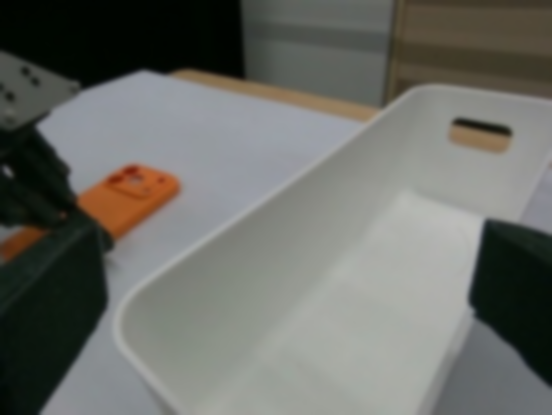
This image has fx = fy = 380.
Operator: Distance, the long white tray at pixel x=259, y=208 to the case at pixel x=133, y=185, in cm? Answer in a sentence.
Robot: The distance separating the long white tray at pixel x=259, y=208 and the case at pixel x=133, y=185 is roughly 21.6 cm.
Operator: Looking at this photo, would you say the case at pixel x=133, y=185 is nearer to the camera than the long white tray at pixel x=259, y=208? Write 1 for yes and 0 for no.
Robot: 0
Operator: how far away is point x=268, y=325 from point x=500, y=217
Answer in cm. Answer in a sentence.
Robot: The distance of point x=500, y=217 from point x=268, y=325 is about 20.1 cm.
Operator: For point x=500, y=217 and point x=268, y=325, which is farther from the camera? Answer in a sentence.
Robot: Of the pair point x=500, y=217 and point x=268, y=325, the one farther out is point x=500, y=217.
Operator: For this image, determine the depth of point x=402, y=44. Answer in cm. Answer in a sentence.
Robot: The z-distance from the camera to point x=402, y=44 is 136.5 cm.
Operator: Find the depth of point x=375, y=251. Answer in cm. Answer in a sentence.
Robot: As far as I can tell, point x=375, y=251 is 27.7 cm from the camera.
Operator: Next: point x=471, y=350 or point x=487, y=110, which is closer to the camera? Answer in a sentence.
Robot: Of point x=471, y=350 and point x=487, y=110, the one in front from the camera's view is point x=471, y=350.
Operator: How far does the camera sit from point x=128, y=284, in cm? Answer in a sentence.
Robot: In camera coordinates, point x=128, y=284 has a depth of 26.4 cm.
